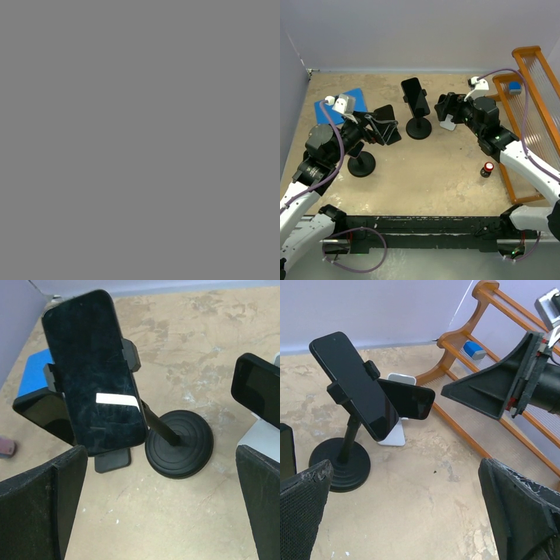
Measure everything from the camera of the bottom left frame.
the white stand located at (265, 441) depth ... 35.5 cm
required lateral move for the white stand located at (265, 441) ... right
